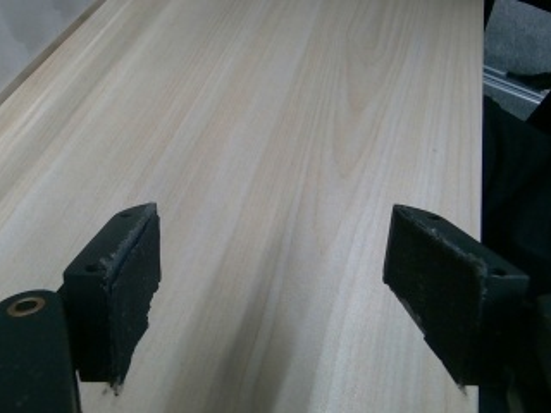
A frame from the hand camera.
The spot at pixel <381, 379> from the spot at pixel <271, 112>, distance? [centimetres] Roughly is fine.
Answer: About 13 cm
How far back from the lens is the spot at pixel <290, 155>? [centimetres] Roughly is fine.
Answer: About 18 cm
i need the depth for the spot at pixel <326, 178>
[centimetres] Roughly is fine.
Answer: About 17 cm
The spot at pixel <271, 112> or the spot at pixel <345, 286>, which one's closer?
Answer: The spot at pixel <345, 286>
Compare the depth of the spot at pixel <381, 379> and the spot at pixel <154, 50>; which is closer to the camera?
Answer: The spot at pixel <381, 379>
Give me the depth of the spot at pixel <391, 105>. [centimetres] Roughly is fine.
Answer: About 21 cm
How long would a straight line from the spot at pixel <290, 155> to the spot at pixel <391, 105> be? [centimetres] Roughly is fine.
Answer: About 7 cm
